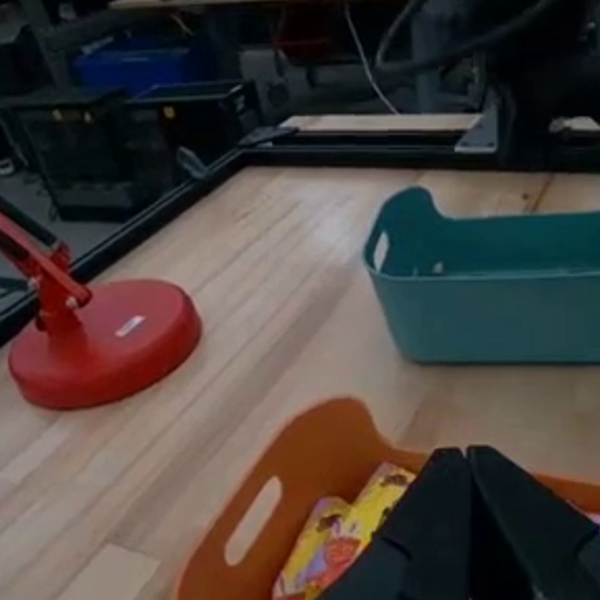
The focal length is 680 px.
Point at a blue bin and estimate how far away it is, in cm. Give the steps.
Location: (135, 65)
Edges: (79, 79), (208, 49)
Span in the image = √((208 − 79)² + (79 − 49)²) = 132 px
True span ≈ 63.6 cm
Distance = focal length × true span ÷ span in the image = 680 × 63.6 ÷ 132 = 327.6 cm
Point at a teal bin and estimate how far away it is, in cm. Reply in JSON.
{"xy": [528, 287], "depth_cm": 40.9}
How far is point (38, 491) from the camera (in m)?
0.427
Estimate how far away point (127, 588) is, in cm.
35.7
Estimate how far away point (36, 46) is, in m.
3.350
